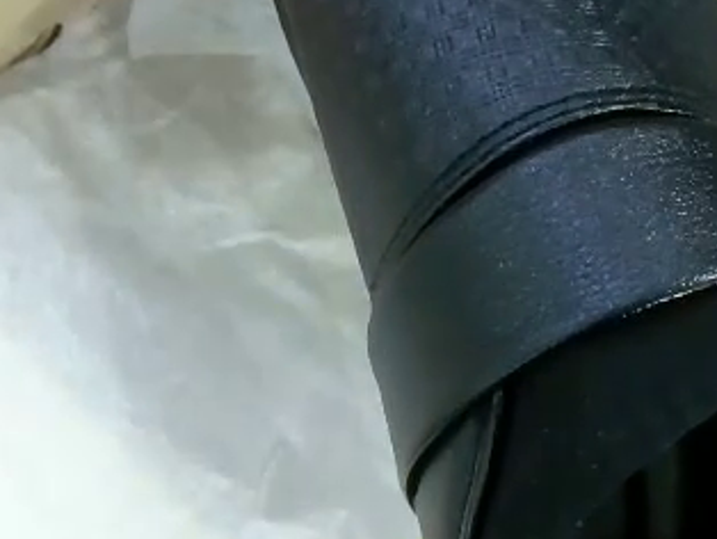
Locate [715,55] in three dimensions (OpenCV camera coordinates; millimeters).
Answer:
(51, -32, 110)

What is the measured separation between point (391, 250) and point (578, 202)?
0.027 meters

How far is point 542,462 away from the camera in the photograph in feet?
0.289

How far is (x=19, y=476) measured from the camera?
0.311 metres

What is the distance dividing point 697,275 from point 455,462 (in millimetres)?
35

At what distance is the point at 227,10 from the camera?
0.293 meters

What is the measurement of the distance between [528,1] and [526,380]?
0.050 m

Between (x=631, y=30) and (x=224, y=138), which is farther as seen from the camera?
(x=224, y=138)

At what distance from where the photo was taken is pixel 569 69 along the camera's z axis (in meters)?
0.100

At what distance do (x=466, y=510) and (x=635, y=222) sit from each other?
38 mm

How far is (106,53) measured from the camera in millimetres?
285

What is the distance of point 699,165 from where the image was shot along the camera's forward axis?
93 millimetres

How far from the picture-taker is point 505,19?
0.343ft

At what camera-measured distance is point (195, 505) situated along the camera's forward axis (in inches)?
12.75

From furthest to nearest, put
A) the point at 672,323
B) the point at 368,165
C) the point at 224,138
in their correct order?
the point at 224,138
the point at 368,165
the point at 672,323

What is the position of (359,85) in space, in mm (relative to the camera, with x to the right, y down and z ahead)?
(0, -26, 115)

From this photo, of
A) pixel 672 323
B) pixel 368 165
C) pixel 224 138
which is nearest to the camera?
pixel 672 323

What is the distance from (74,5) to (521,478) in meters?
0.228

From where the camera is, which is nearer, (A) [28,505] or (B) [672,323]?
(B) [672,323]

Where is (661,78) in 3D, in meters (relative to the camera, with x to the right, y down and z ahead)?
(0.039, -0.026, 0.102)

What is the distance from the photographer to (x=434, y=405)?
97 millimetres
